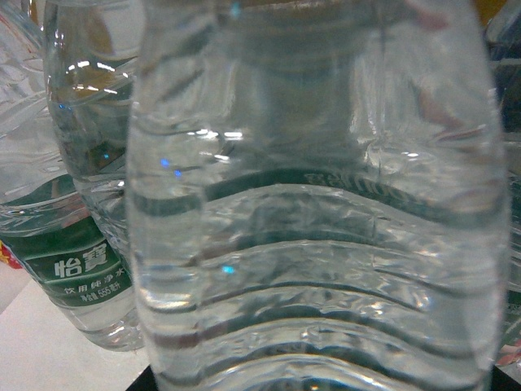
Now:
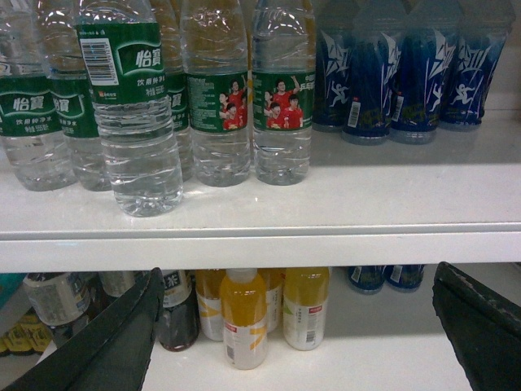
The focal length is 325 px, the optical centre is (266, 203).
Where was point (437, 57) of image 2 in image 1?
out of view
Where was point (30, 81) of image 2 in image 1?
[81, 228]
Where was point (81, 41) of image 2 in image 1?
out of view
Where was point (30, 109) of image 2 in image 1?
[87, 271]
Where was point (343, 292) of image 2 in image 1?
out of view
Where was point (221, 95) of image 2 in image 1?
out of view
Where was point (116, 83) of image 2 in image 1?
out of view
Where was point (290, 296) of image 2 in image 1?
out of view
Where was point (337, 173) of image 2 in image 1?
out of view
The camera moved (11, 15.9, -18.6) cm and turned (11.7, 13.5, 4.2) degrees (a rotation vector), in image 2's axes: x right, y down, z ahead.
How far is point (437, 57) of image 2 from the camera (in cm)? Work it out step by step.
In image 1: out of view, so can't triangulate
Depth ≈ 41.2 cm
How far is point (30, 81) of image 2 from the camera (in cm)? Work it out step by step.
In image 1: (81, 228)
Lens distortion: small
Corrected for the turn = (81, 228) rotated by (-11.7, -13.5, -4.2) degrees = (-46, 330)
Shift in y = 330 - 81 = 249 px
Pixels from centre = 330 - 203 = 127 px
Depth = (focal length · move down - pixels from centre · move ahead) / shift = (325 · 15.9 - 127 · (-18.6)) / 249 = (5167.5 - (-2362.2)) / 249 = 7529.7 / 249 = 30.2 cm
